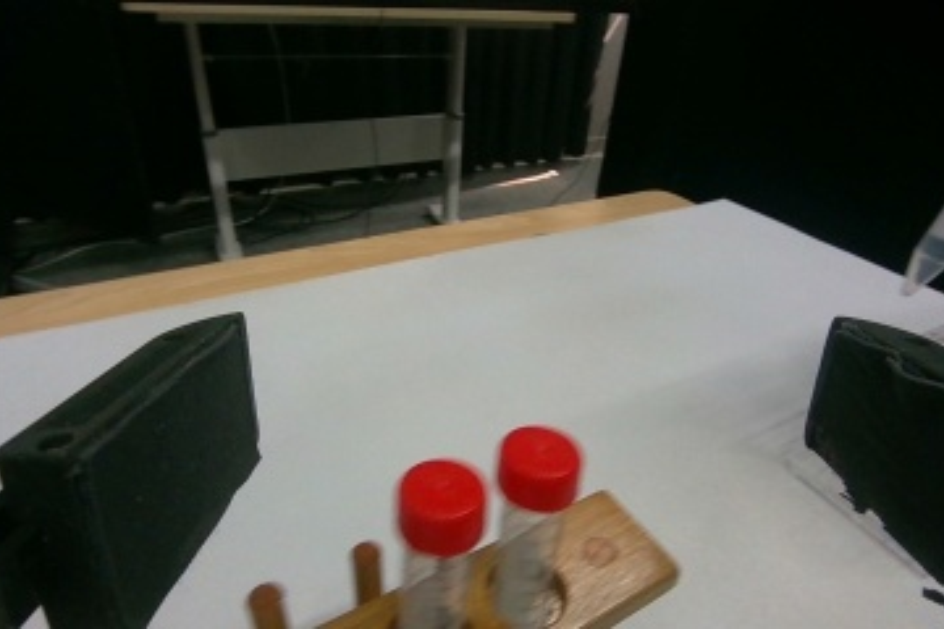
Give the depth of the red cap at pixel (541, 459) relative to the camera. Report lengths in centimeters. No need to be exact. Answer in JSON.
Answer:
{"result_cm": 14}
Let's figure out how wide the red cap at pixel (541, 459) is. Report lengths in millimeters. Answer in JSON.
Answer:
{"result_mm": 18}
